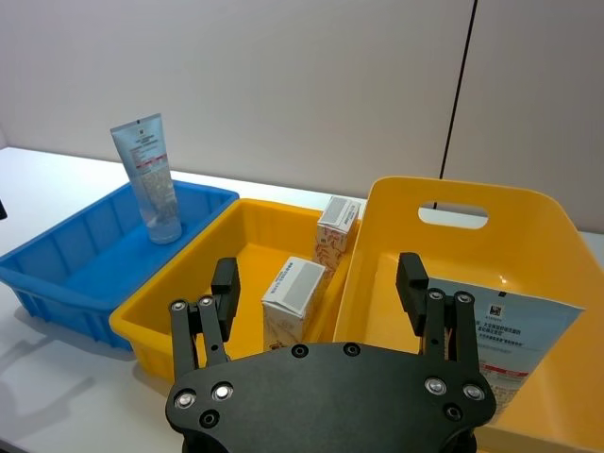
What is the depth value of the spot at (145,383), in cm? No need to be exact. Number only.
35
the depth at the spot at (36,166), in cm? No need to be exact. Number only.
78
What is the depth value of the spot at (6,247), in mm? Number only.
533
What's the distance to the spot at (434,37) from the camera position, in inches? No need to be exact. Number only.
19
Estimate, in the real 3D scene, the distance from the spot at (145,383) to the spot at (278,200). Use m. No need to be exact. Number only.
0.37
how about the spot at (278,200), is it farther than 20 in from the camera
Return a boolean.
True
